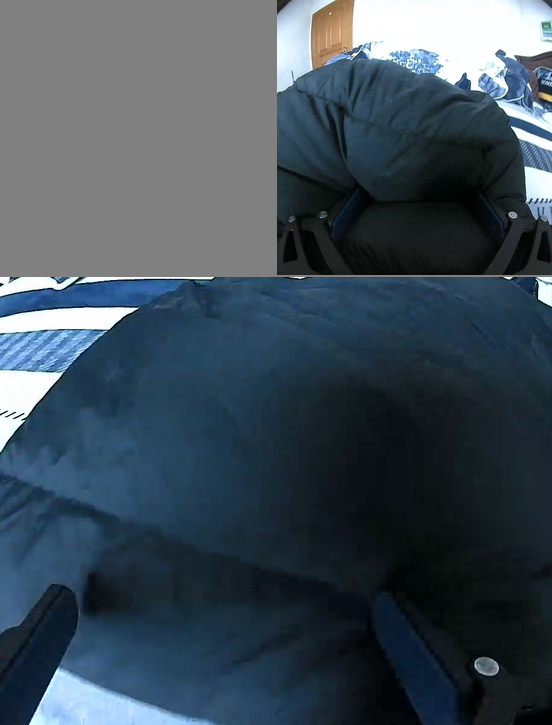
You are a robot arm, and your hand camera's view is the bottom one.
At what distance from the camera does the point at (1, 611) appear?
The depth is 117 mm.
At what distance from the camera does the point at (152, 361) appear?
The depth is 160 mm.
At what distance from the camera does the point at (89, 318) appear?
The depth is 415 mm.
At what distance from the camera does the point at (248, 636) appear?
The depth is 114 mm.
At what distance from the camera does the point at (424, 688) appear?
The depth is 81 mm.
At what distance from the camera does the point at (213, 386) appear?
The depth is 147 mm.
